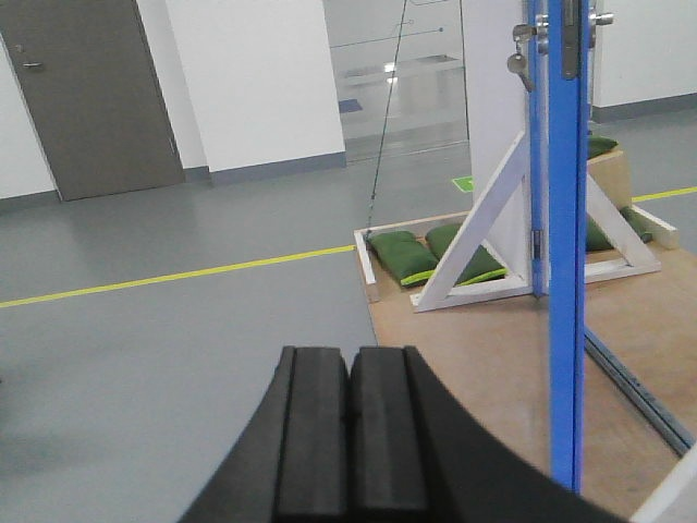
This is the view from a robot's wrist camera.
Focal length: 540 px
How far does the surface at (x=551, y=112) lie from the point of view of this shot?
Around 693 millimeters.
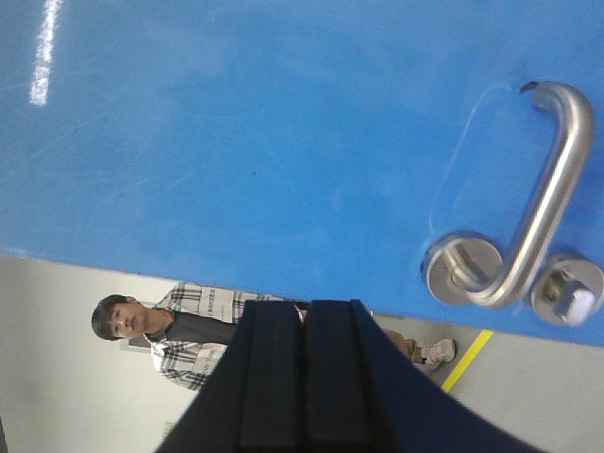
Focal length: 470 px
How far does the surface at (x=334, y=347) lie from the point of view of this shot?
Around 96 millimeters.
